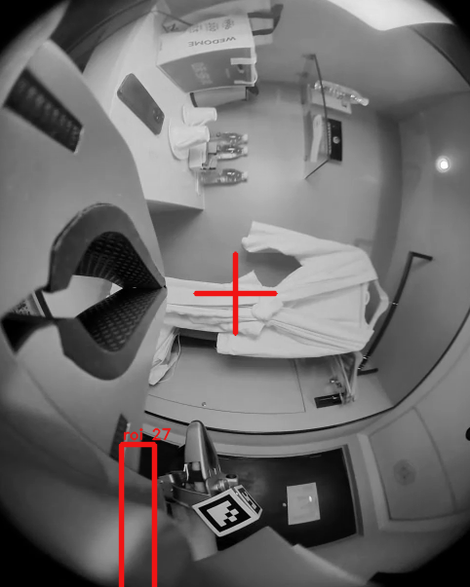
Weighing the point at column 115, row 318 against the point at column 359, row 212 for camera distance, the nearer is the point at column 115, row 318.
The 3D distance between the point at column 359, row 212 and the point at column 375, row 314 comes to fifty-three centimetres.
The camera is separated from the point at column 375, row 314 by fifty centimetres.
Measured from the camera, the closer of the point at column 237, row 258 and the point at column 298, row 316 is the point at column 298, row 316.
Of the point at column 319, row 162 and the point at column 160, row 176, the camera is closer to the point at column 160, row 176.
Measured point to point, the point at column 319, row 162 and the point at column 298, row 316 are sixty centimetres apart.
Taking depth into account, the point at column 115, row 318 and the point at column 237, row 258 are seventy-three centimetres apart.
